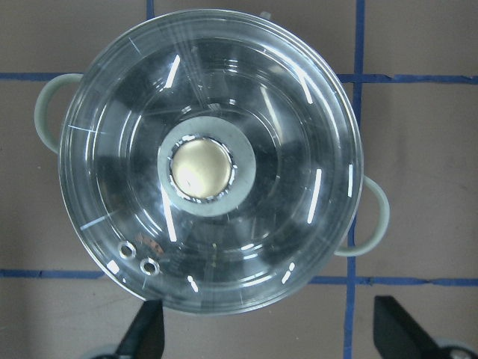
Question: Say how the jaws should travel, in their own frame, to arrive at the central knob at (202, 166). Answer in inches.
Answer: Relative to the gripper's fingertips, the central knob at (202, 166) is positioned 1.4 inches to the left, 2.3 inches up and 2.5 inches forward.

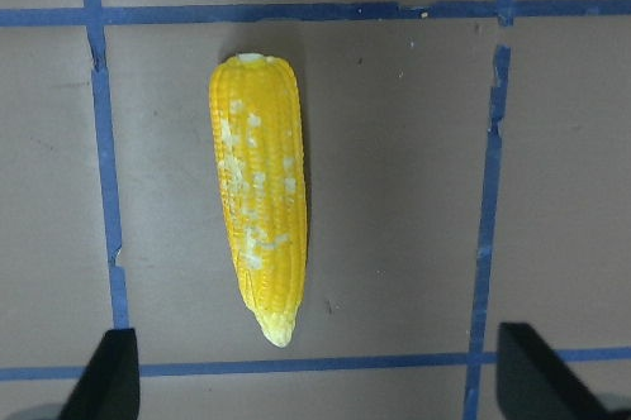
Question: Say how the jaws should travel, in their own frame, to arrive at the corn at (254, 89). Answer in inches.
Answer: Relative to the gripper's fingertips, the corn at (254, 89) is positioned 0.8 inches to the left, 2.4 inches up and 6.1 inches forward.

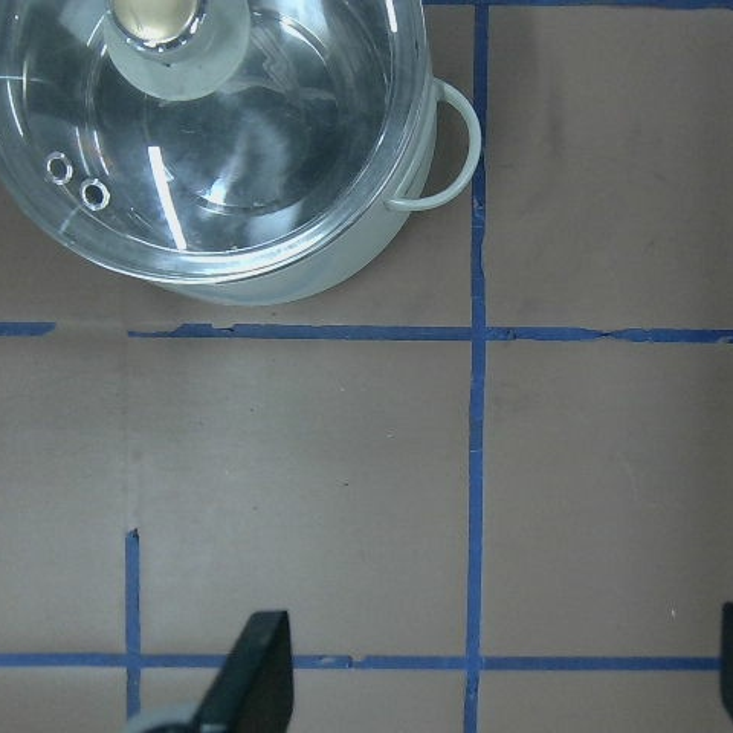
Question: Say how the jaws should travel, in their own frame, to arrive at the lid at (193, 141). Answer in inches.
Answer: Relative to the gripper's fingertips, the lid at (193, 141) is positioned 6.9 inches to the left, 6.6 inches up and 12.3 inches forward.

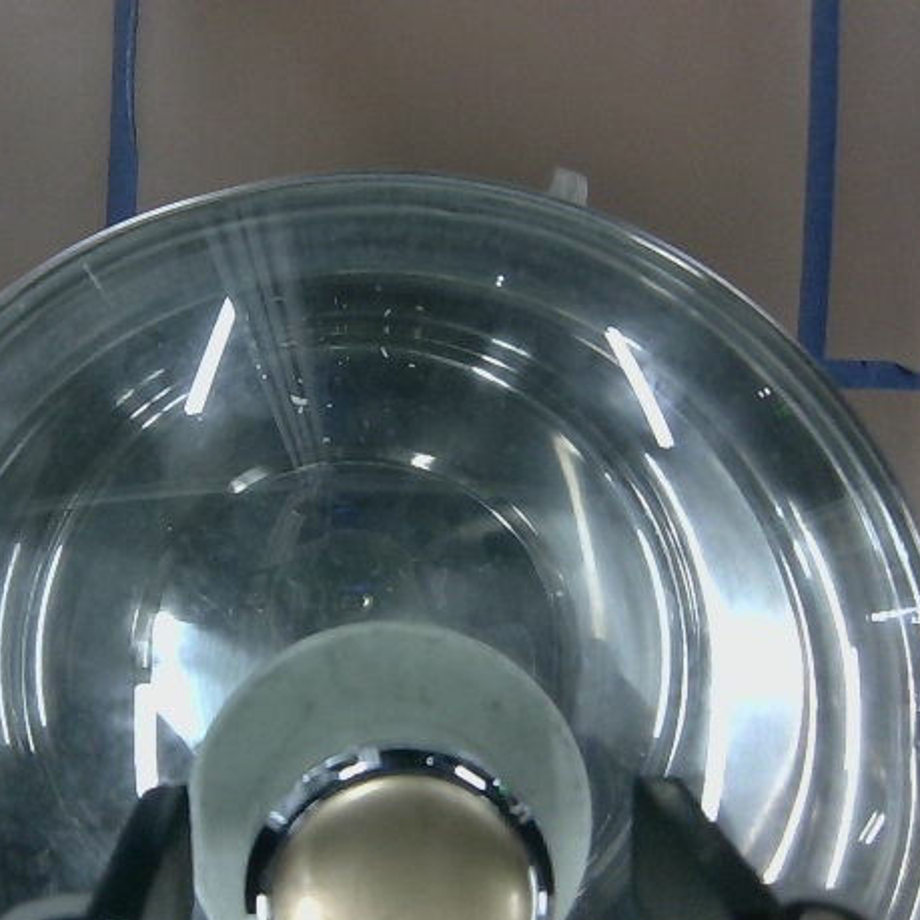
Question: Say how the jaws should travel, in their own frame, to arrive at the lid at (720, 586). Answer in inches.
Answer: Relative to the gripper's fingertips, the lid at (720, 586) is positioned 3.4 inches to the right, 0.9 inches up and 3.2 inches forward.

